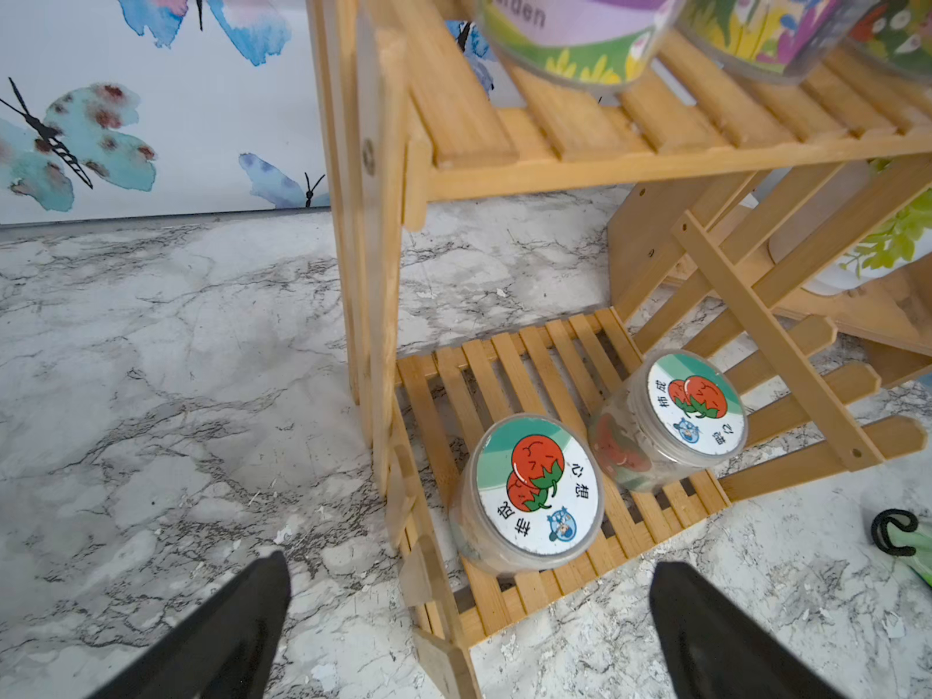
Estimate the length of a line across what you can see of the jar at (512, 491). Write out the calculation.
Real size ~ 8.2 cm
Opposite edges: (464, 468), (597, 532)
Size in the image = sqrt((597 - 464)**2 + (532 - 468)**2) = 148 px
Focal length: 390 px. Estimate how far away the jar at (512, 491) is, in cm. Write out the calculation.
Depth = focal length * real size / size in the image = 390 * 8.2 / 148 = 21.6 cm
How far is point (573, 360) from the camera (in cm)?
38.7
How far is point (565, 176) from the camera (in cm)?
9.4
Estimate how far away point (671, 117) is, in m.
0.106
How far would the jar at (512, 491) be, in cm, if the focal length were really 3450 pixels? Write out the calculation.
Depth = focal length * real size / size in the image = 3450 * 8.2 / 148 = 191.1 cm
